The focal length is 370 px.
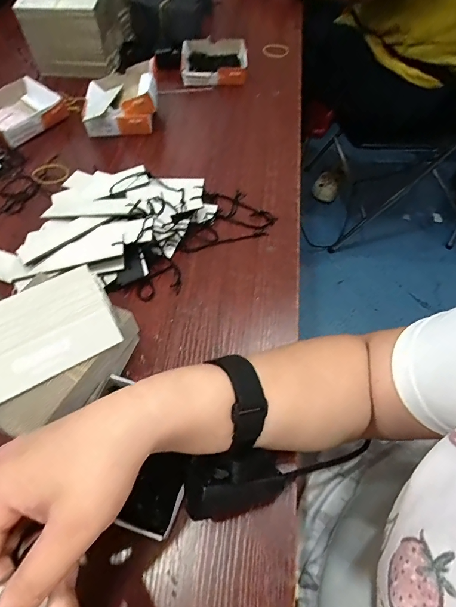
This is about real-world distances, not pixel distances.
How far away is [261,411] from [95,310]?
15.8 centimetres

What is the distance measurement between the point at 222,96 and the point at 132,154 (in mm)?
221

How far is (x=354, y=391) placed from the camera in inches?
11.54

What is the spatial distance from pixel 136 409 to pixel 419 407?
0.20 meters

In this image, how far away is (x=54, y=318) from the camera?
0.975 feet

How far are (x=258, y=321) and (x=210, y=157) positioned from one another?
27.8 centimetres

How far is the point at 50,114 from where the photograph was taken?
57.2 centimetres

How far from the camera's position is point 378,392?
294 millimetres

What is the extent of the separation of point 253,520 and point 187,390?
0.15m

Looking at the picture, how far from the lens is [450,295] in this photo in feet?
4.24

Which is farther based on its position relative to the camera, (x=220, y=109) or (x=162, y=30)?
(x=162, y=30)

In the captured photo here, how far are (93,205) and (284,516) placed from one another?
1.269 feet

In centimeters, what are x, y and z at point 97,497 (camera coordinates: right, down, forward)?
(-6.5, 9.6, 18.1)

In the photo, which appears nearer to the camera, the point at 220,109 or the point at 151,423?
the point at 151,423

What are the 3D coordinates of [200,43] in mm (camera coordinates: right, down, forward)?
(-53, -505, 711)

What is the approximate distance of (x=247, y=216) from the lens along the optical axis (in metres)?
0.48

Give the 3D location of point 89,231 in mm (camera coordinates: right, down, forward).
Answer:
(-159, -82, 420)

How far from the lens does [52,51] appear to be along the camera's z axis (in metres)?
0.64

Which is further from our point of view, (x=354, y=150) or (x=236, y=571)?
(x=354, y=150)

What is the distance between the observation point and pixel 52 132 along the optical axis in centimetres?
58.3

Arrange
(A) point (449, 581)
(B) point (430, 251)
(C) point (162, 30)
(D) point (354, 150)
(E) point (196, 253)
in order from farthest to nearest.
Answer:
1. (B) point (430, 251)
2. (D) point (354, 150)
3. (C) point (162, 30)
4. (E) point (196, 253)
5. (A) point (449, 581)

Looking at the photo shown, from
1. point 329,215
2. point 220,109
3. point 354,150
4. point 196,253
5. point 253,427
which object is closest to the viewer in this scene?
point 253,427

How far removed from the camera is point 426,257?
1342 mm
